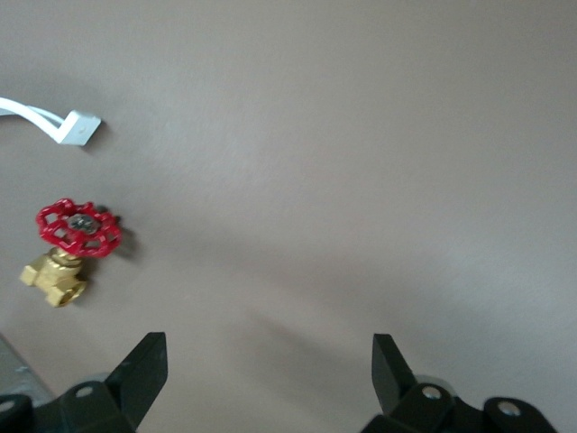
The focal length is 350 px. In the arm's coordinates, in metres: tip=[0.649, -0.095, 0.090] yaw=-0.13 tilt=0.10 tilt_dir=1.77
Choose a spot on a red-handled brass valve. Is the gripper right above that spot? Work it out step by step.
Red-handled brass valve: pixel (71, 248)
Spot straight below the gripper: (282, 305)
Error right in the image ~ -0.129 m
Error up in the image ~ 0.047 m
Image right, in the arm's axes = (cos(yaw), sin(yaw)) = (cos(-0.13), sin(-0.13)) = (0.992, -0.130)
Image up, in the arm's axes = (-sin(yaw), cos(yaw)) = (0.130, 0.992)
Move = error right * image right + error up * image up = -0.129 * (0.992, -0.130) + 0.047 * (0.130, 0.992) = (-0.122, 0.063) m
Target = tip + move = (0.649, -0.095) + (-0.122, 0.063) = (0.527, -0.032) m
Distance to move = sqrt((-0.122)**2 + 0.063**2) = 0.137 m
Lined up (within 0.02 m)? 0.137 >= 0.02, so no
